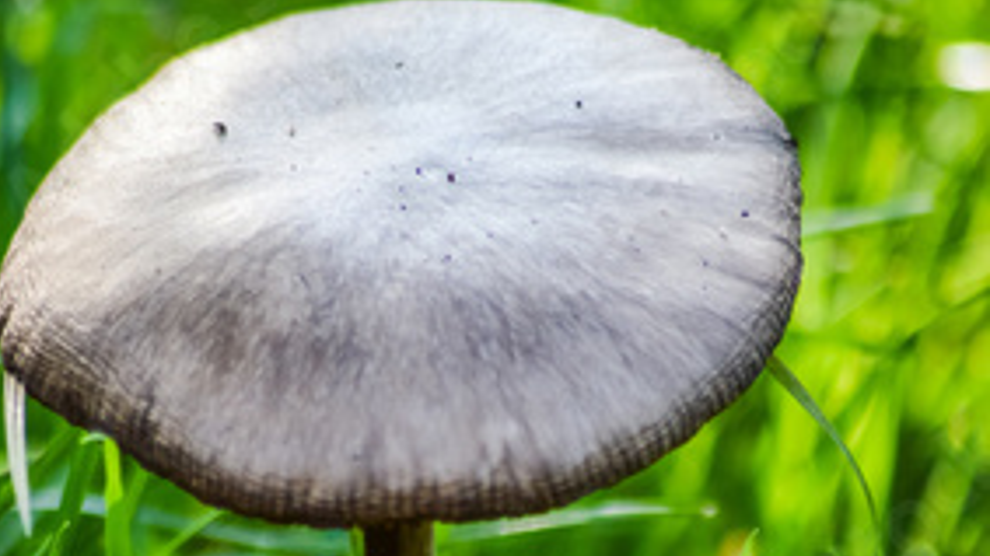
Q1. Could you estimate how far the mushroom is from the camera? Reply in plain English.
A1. The mushroom has a depth from the camera of 23.2 cm.

